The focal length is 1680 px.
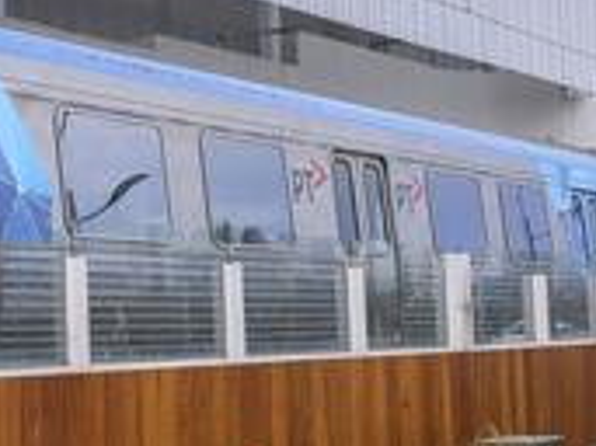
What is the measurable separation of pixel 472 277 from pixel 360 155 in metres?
2.14

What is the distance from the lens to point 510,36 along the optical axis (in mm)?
38732

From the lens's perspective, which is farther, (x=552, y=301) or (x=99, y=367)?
(x=552, y=301)

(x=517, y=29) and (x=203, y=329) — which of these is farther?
(x=517, y=29)

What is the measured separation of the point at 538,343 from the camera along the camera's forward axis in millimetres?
14743

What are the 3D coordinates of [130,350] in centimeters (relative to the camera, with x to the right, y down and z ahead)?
(-101, 77, 1013)

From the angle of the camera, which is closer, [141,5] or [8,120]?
[8,120]

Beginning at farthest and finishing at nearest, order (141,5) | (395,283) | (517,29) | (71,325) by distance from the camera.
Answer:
1. (517,29)
2. (141,5)
3. (395,283)
4. (71,325)

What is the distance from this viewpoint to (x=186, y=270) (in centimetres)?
1064

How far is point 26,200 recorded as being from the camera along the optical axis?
1077cm

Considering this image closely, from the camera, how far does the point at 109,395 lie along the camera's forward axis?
978 centimetres

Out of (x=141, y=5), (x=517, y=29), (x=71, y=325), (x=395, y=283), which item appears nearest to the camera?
(x=71, y=325)

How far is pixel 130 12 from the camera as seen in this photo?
30921 mm

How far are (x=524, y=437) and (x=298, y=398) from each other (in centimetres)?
288

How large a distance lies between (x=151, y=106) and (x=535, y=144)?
8.29 meters

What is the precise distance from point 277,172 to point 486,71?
94.3ft

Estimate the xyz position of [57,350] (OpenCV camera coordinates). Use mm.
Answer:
(-1375, 731, 9573)

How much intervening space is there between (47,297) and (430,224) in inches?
297

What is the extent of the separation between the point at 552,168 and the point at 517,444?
784cm

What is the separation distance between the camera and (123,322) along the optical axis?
10.1 metres

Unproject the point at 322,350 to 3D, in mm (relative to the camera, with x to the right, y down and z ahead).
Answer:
(161, 889, 11891)

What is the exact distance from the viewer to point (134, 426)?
9944 mm

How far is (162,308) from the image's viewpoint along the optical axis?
34.1 feet
